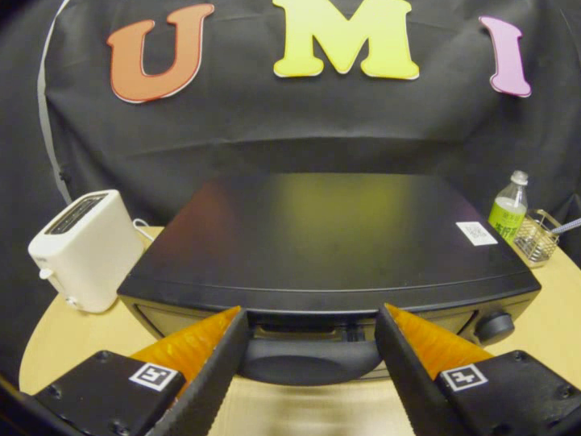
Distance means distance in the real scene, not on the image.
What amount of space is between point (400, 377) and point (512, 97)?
85.3 centimetres

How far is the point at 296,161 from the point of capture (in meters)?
0.615

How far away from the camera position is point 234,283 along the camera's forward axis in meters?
0.171

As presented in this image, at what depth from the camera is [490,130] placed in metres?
0.539

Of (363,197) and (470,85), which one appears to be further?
(470,85)

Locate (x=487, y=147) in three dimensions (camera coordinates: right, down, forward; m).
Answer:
(0.547, -0.230, 0.564)

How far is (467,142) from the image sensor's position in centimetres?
56.4

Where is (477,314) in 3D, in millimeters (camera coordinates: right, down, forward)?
(133, 81, 143)

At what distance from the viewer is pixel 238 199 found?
27.8 cm

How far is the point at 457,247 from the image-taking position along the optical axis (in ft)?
0.604

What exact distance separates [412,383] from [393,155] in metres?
0.616

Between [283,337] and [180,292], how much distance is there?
7.7 cm

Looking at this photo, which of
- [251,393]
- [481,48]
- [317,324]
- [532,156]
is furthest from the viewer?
[532,156]

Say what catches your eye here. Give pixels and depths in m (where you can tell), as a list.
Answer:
- black toaster oven [325,241]: 0.206 m
- small wire basket [536,239]
- white two-slot toaster [87,249]
- green drink bottle [508,210]: 0.316 m
- round knob [494,327]: 0.139 m

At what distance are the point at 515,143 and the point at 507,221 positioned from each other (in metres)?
0.468

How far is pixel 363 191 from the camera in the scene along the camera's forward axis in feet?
0.919

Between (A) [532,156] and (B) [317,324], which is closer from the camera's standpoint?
(B) [317,324]

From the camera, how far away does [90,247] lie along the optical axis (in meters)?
0.337
